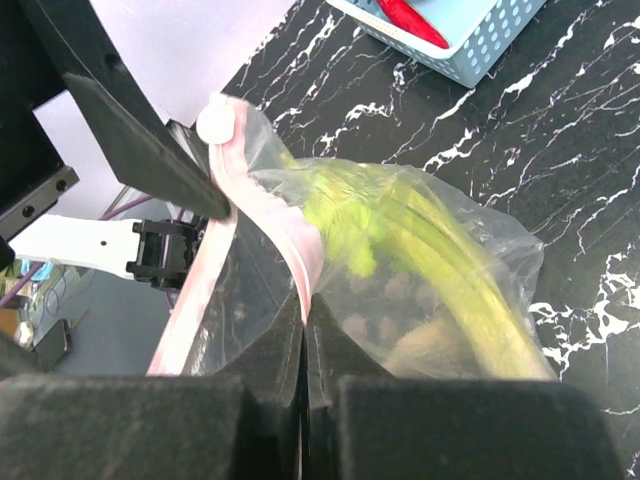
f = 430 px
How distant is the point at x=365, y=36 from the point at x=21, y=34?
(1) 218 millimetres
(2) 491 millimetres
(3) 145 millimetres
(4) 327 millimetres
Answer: (2) 491 millimetres
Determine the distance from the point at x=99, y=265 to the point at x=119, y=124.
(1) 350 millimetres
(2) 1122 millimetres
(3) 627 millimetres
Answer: (1) 350 millimetres
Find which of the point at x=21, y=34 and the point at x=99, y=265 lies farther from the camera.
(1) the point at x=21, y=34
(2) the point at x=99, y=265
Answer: (2) the point at x=99, y=265
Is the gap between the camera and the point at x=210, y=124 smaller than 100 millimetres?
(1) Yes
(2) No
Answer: (2) No
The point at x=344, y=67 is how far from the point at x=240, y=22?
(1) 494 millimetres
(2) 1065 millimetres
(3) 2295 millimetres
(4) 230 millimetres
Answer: (4) 230 millimetres
